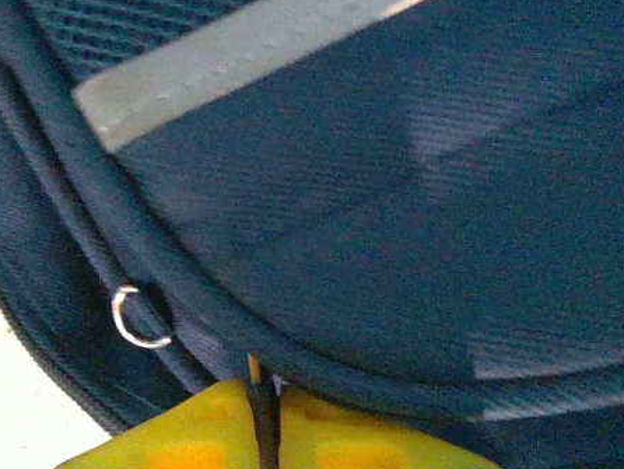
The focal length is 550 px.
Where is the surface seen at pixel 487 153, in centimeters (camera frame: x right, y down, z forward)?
(2.4, -1.1, 7.6)

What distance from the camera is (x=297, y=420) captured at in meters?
0.077

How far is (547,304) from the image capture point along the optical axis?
0.082 m

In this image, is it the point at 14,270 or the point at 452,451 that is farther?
the point at 14,270

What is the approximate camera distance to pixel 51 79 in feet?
0.248

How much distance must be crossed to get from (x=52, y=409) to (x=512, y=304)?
0.588 feet

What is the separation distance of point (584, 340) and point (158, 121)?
6.8 cm

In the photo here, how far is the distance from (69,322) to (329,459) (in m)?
0.074

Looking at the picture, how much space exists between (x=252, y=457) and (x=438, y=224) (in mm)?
40

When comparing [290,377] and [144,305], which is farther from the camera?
[144,305]

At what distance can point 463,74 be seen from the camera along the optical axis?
0.074m

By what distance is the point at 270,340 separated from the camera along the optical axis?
8.3 centimetres

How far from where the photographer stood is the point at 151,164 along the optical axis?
7.7 centimetres

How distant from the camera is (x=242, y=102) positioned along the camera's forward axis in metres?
0.074

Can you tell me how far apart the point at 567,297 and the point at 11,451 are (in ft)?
0.661

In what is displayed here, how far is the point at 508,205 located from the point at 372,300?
23 millimetres

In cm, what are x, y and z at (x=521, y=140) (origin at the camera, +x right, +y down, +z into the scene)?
(2.8, -1.3, 7.6)

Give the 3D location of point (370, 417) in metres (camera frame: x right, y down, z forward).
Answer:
(0.008, 0.026, 0.079)

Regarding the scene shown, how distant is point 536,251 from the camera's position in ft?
0.267

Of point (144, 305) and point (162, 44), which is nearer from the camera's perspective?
point (162, 44)

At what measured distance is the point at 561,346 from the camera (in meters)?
0.083
